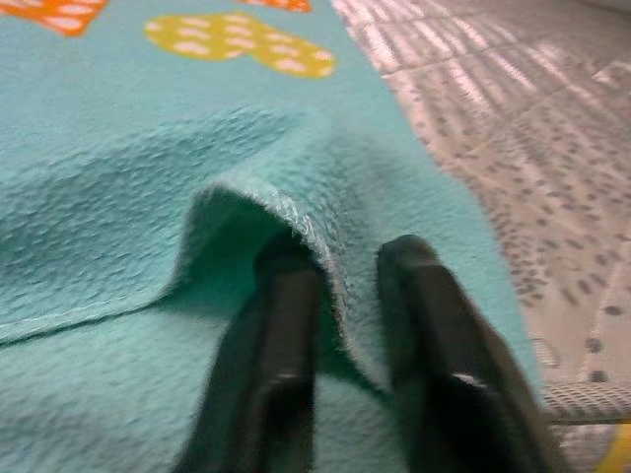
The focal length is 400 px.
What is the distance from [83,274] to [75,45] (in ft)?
0.57

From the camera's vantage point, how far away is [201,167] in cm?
10.0

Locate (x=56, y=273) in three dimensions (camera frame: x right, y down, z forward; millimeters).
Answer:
(-58, 9, 90)

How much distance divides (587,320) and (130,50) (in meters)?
0.25

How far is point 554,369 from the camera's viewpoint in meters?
0.13

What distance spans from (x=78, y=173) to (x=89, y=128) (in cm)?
7.5

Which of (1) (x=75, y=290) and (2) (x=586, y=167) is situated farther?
(2) (x=586, y=167)

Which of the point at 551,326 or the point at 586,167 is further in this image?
the point at 586,167

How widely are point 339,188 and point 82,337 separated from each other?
6.4 centimetres

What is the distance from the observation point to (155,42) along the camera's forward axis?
0.783 feet

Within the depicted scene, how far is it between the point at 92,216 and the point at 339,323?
0.06 m

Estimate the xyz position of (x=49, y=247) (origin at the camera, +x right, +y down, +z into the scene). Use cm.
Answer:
(-5.9, 0.3, 9.0)

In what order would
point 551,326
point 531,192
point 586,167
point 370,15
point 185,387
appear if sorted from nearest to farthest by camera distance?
point 185,387 → point 551,326 → point 531,192 → point 586,167 → point 370,15

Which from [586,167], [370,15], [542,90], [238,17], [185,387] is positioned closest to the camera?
[185,387]

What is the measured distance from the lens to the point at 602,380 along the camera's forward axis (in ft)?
0.43

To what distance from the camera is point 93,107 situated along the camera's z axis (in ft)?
0.55

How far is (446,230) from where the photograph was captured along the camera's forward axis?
136mm

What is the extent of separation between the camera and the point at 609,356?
14.0 cm

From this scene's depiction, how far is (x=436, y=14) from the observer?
1.765 feet

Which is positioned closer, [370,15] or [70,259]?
[70,259]

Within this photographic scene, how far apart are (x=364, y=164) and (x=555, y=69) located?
1.547ft

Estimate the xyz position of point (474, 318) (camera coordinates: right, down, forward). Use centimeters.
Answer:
(2.7, 1.5, 6.9)

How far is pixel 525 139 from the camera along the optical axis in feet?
0.91
